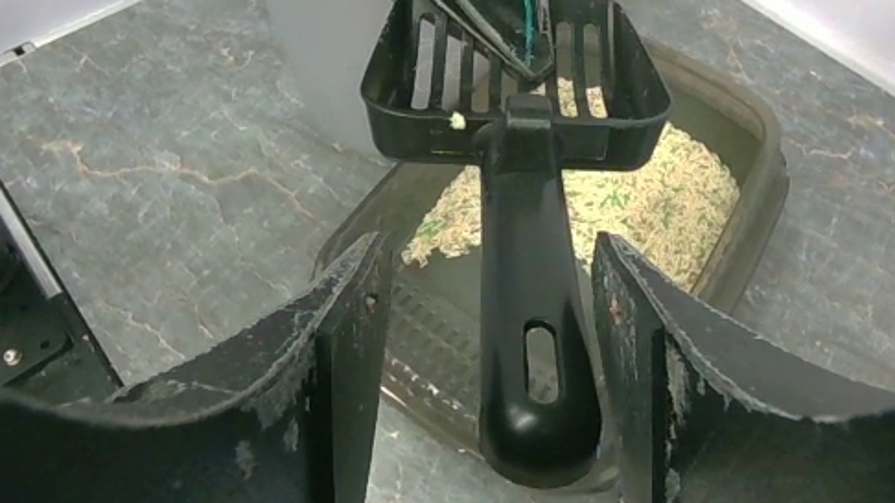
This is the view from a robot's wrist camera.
Question: Measure how far the handle at (533, 312) is from the gripper's fingertips. (in cm)
Answer: The handle at (533, 312) lies roughly 1.5 cm from the fingertips.

